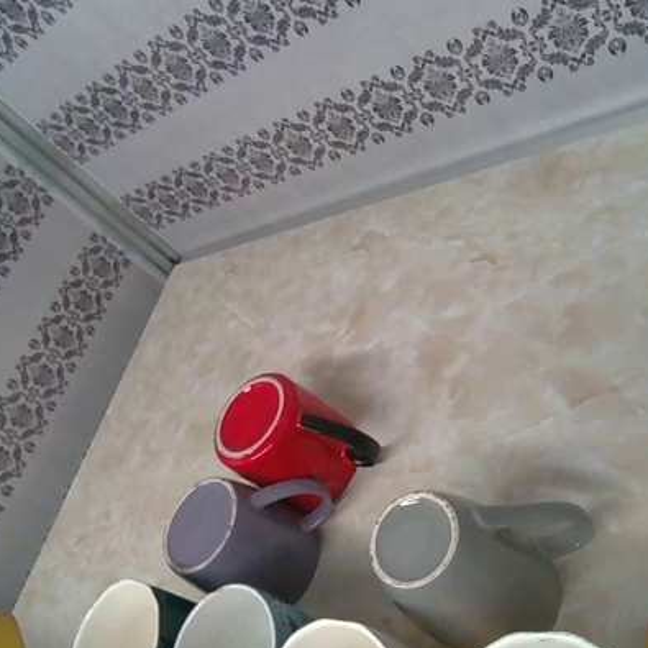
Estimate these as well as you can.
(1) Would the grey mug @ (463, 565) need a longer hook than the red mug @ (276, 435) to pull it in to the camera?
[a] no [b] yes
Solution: [a]
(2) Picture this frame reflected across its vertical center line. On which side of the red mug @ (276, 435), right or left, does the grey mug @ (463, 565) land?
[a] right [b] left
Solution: [b]
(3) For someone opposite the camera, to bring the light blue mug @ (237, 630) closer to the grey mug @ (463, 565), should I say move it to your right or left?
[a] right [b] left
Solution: [b]
